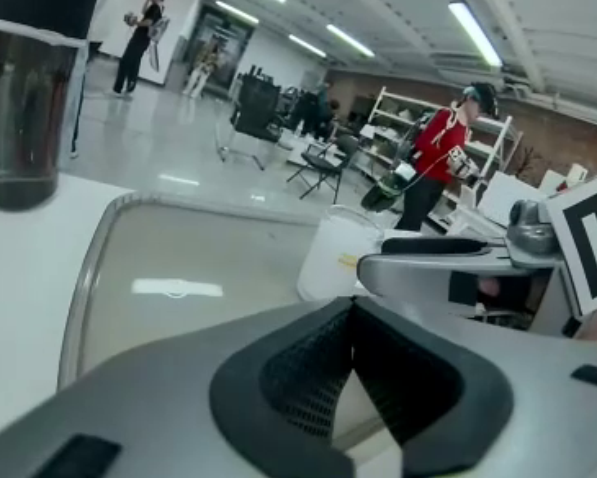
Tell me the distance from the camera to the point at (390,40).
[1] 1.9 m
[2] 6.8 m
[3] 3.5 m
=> [3]
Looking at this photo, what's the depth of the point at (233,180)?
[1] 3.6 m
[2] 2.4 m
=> [2]
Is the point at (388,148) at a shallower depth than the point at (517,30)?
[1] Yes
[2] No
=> [2]
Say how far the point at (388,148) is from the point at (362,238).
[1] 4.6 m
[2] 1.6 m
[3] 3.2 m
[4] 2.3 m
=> [1]
